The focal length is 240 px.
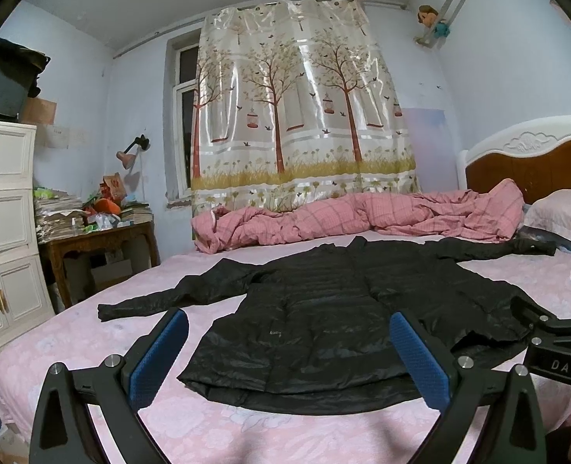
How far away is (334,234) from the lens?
1216 millimetres

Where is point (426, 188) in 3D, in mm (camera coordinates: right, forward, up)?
(1010, 1483, 323)

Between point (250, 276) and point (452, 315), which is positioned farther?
point (250, 276)

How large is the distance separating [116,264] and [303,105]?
1.715 metres

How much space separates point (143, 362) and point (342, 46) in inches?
80.97

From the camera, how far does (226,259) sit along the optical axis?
72.6cm

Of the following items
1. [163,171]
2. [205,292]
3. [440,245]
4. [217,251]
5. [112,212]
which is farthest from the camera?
[163,171]

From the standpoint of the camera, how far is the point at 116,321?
0.417 m

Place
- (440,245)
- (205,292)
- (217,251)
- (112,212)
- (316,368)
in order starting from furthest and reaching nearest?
(112,212), (217,251), (440,245), (205,292), (316,368)

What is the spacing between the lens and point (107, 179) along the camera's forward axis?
1.418 m

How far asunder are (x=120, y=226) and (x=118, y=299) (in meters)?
0.996

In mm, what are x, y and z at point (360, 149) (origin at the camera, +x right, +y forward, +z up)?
(484, 1443, 540)

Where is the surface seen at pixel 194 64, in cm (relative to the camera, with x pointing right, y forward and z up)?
(-84.6, 170.0, 156.4)

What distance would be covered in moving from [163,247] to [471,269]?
1.857 meters

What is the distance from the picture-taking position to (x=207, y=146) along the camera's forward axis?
1438 mm

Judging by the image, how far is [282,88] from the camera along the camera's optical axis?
4.805ft

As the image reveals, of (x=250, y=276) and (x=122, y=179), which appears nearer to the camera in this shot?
(x=250, y=276)

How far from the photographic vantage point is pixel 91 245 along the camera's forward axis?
1022mm

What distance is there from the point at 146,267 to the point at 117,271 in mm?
246

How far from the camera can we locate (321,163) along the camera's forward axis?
1394 millimetres

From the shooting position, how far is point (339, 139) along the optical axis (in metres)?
1.397

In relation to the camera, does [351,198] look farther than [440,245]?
Yes

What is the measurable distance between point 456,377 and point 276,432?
0.185 meters
